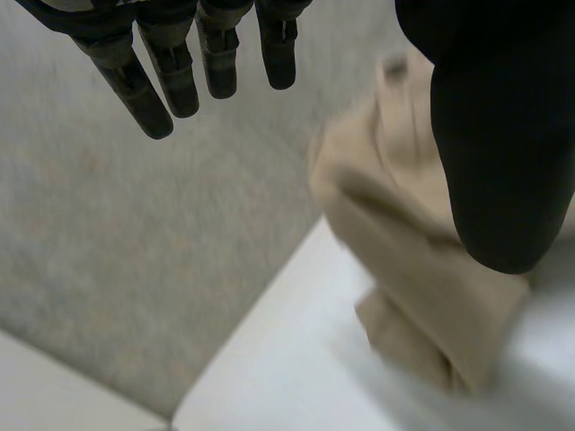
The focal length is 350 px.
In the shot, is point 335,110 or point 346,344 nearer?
point 346,344

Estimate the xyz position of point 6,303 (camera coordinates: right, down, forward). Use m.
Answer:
(-0.479, 0.144, 0.594)

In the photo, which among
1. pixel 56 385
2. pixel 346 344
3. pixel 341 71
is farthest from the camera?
pixel 341 71

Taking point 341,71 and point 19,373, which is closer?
point 19,373

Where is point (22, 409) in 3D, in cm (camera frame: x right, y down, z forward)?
(-39.6, 28.4, 52.1)

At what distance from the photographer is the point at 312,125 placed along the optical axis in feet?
2.390

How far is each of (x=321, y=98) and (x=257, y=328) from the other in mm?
479

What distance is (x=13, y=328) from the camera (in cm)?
60.0

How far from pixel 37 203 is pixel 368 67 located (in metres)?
0.691

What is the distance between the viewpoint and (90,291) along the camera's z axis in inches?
24.79

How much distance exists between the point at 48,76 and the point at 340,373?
66.0 cm

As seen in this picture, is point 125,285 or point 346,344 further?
point 125,285

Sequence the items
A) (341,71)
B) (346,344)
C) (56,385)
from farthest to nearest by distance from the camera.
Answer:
(341,71), (56,385), (346,344)

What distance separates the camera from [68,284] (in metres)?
0.619

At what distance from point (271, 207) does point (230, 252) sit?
122 mm

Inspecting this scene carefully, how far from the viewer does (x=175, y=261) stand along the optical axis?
0.669 meters

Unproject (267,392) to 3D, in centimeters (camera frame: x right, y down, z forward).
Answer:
(-3.0, 25.1, 50.4)

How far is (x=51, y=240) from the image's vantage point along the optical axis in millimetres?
607

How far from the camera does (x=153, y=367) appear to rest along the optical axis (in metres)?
0.670

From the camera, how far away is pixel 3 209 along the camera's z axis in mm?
584

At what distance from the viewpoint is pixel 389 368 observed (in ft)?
1.320

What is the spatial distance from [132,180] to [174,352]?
33.7cm

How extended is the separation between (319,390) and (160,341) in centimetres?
36.5
